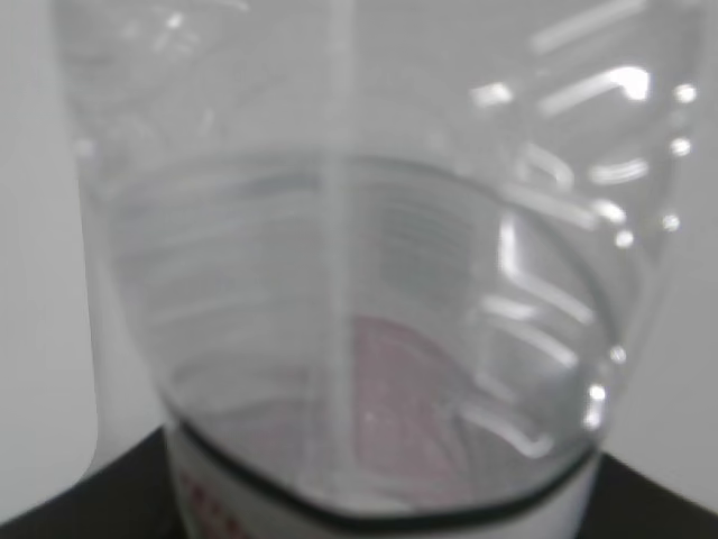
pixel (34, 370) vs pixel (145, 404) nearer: pixel (34, 370)
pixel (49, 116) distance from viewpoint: 410 mm
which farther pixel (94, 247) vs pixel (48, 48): pixel (94, 247)
